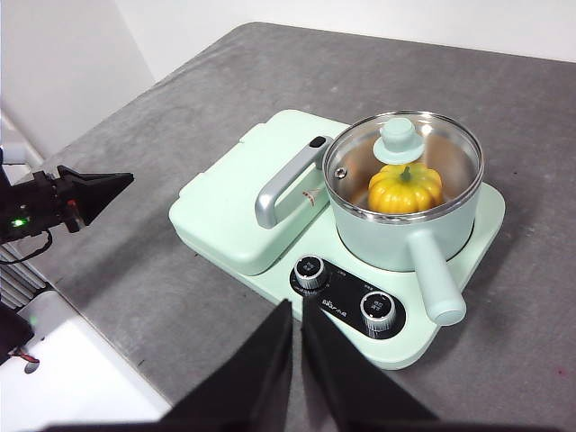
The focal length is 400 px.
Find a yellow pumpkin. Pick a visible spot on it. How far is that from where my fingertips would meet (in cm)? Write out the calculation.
Where the fingertips would meet: pixel (298, 312), depth ≈ 12.3 cm
Yellow pumpkin: pixel (409, 188), depth ≈ 43.5 cm
Ahead = object depth − fingertip depth = 43.5 − 12.3 = 31.2 cm
Right of the fingertips ≈ 12.1 cm
Down from the fingertips ≈ -5.8 cm
Distance = √(ahead² + right² + down²) = √(31.2² + 12.1² + (-5.8)²) = 34.0 cm
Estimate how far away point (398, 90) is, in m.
0.741
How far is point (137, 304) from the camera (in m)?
0.548
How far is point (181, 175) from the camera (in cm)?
71.4
